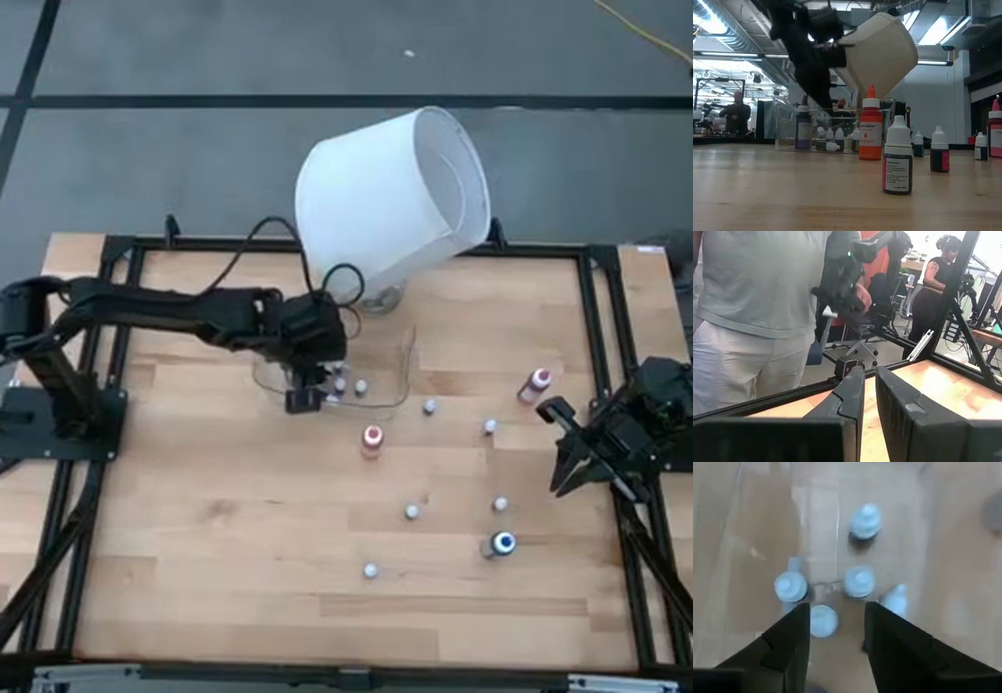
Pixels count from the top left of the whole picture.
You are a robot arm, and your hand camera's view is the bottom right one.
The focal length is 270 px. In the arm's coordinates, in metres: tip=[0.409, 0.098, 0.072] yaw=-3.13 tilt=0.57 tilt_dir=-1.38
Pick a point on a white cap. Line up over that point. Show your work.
White cap: at (821, 622)
Going straight down, the gripper lands at: (841, 617)
Error right in the picture ≈ -0.010 m
Error up in the picture ≈ -0.004 m
Picture right, in the arm's axes = (cos(yaw), sin(yaw)) = (cos(-3.13), sin(-3.13)) = (-1.000, -0.012)
Picture up, in the arm's axes = (-sin(yaw), cos(yaw)) = (0.012, -1.000)
Move = error right · picture right + error up · picture up = -0.010 · (-1.000, -0.012) + (-0.004) · (0.012, -1.000) = (0.010, 0.004) m
Goal = tip + move = (0.409, 0.098) + (0.010, 0.004) = (0.419, 0.102) m
Length of the move = √(0.010² + 0.004²) = 0.011 m
Already lined up (within 0.02 m)? 0.011 < 0.02, so yes
